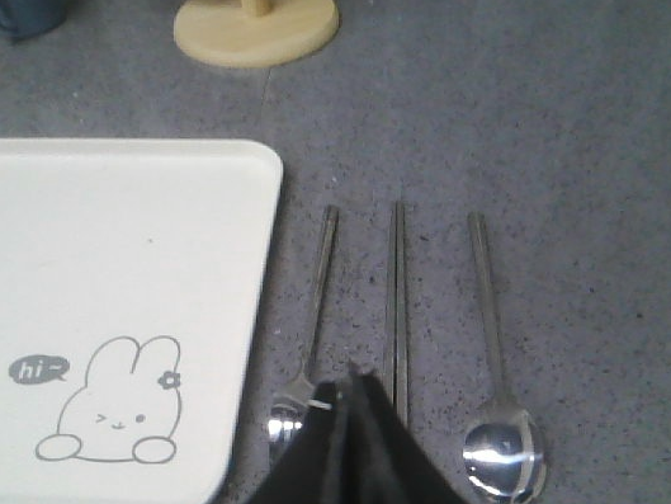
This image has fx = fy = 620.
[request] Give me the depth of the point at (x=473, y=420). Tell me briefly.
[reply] I'd estimate 30.2 cm.
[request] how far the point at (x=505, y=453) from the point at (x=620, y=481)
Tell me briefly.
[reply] My estimate is 5.0 cm.
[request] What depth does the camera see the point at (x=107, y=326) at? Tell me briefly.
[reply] Depth: 35.0 cm.
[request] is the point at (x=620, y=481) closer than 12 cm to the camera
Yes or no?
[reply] no
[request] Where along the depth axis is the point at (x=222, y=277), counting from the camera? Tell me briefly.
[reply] Maybe 36.9 cm.
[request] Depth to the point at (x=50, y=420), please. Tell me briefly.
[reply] About 31.3 cm from the camera.
